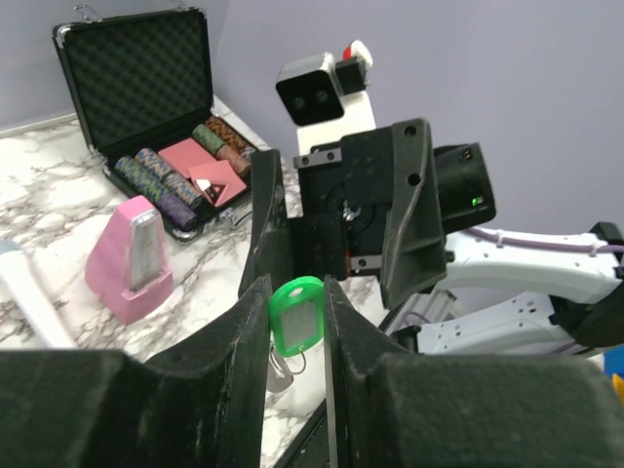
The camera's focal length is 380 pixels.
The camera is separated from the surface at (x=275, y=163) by 10.4 inches.
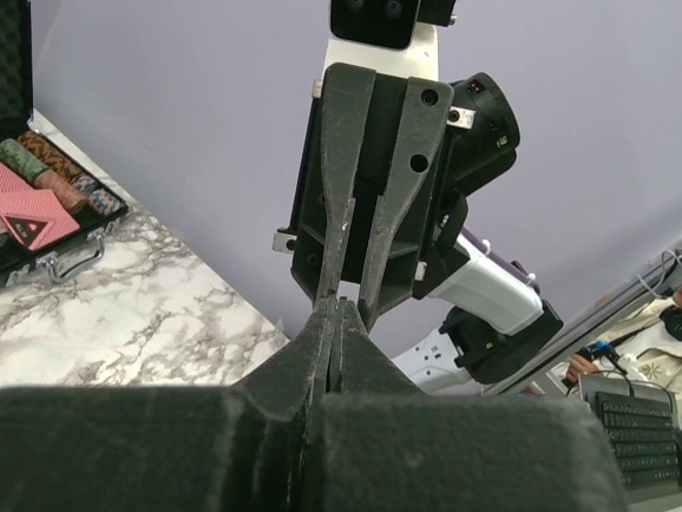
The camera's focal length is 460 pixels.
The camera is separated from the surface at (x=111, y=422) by 1.3 inches.
